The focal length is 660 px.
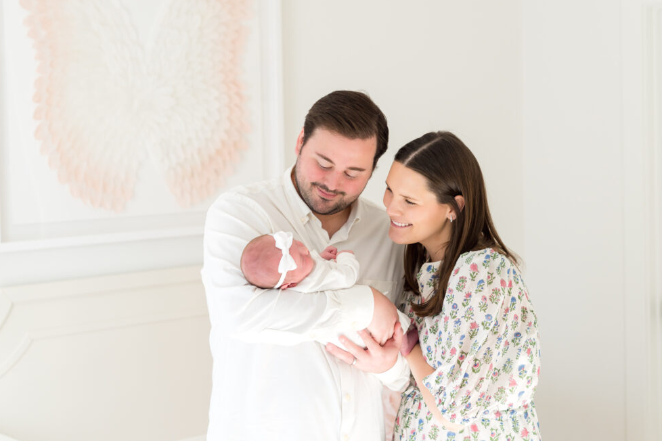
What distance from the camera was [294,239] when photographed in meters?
1.63

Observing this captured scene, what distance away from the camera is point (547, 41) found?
123 inches

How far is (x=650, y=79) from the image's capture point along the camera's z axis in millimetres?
2739

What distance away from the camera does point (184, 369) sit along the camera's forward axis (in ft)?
7.48

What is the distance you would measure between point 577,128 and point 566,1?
587mm

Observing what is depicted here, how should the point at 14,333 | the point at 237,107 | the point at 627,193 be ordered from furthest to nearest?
the point at 627,193, the point at 237,107, the point at 14,333

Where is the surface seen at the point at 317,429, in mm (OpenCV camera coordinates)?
(-33, 492, 1564)

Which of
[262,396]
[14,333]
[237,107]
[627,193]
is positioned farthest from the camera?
[627,193]

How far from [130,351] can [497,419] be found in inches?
46.9

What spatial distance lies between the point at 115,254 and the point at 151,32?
73 centimetres

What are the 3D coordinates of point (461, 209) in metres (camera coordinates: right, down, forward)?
(0.33, -0.03, 1.68)

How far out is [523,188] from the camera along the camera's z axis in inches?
130

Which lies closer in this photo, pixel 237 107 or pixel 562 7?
pixel 237 107

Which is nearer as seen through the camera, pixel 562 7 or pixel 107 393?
pixel 107 393

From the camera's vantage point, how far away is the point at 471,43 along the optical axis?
3089mm

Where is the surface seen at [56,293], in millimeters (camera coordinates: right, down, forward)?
(-820, 219, 1991)

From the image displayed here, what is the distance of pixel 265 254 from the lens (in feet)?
4.59

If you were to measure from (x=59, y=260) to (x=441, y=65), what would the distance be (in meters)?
1.83

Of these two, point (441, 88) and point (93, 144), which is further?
point (441, 88)

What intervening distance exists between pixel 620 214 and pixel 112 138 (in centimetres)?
209

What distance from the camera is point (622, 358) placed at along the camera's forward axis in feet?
9.44

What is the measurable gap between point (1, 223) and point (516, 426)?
4.98ft

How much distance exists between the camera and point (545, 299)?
319 centimetres
